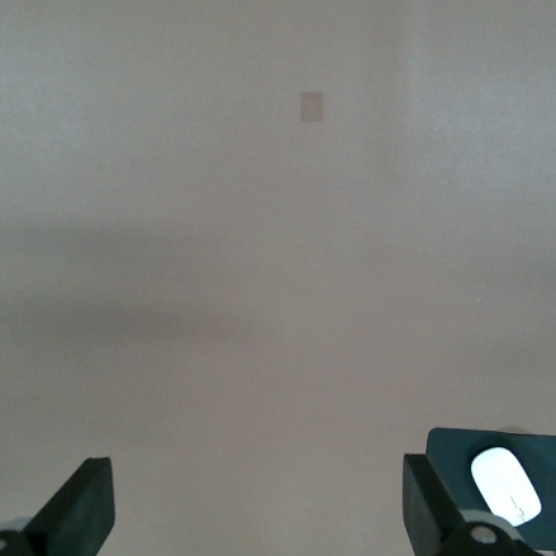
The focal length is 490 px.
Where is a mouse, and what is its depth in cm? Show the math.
Pixel: (503, 481)
Endpoints: (485, 451), (526, 523)
Size in the image = √((526 − 485)² + (523 − 451)²) = 83 px
Physical size ≈ 9.8 cm
Depth = focal length × physical size ÷ size in the image = 490 × 9.8 ÷ 83 = 57.9 cm
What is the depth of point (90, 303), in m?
0.56
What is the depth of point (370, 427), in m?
0.59
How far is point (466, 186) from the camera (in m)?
0.53
